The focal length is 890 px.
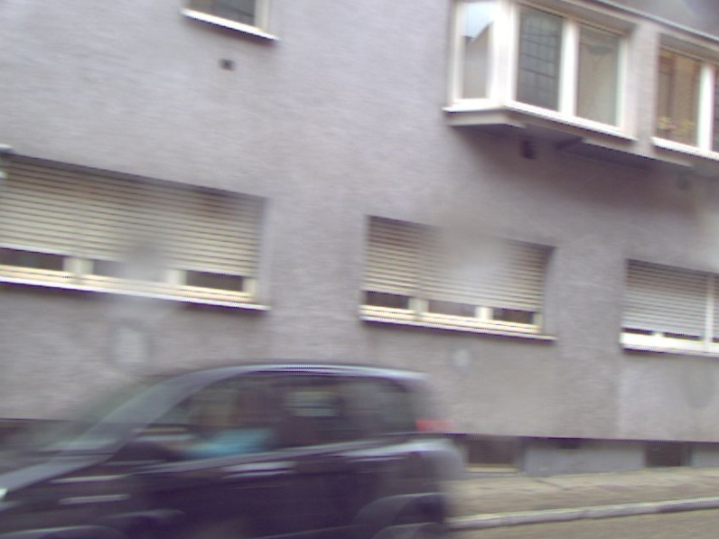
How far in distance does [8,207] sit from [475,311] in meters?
5.83

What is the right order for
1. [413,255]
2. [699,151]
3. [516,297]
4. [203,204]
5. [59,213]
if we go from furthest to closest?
[699,151]
[516,297]
[413,255]
[203,204]
[59,213]

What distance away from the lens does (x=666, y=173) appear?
515 inches

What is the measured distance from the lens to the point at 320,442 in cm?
558

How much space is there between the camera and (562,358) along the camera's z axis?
39.1 feet

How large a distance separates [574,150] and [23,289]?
24.3 ft

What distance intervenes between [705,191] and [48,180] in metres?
9.40

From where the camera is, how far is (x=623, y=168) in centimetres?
1267

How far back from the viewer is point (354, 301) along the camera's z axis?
10305mm

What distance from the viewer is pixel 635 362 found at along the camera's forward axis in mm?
12580

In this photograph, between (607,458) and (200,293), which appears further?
(607,458)

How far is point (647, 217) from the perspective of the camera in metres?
12.9

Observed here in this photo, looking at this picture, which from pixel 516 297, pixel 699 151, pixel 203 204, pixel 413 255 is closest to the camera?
pixel 203 204

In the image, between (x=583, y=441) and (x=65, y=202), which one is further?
(x=583, y=441)

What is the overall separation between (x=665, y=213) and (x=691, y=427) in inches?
118

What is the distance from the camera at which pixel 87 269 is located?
8.96m

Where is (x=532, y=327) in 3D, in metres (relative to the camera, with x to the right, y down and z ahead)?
(2.23, 0.74, 11.66)

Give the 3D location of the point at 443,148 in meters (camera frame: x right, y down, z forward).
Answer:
(1.02, -1.40, 11.13)

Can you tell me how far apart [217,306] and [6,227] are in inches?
87.1

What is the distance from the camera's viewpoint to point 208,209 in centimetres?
971

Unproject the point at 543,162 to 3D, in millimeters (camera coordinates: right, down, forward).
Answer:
(2409, -1337, 12032)

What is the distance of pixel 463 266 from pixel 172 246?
12.8 ft

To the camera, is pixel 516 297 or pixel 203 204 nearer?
pixel 203 204
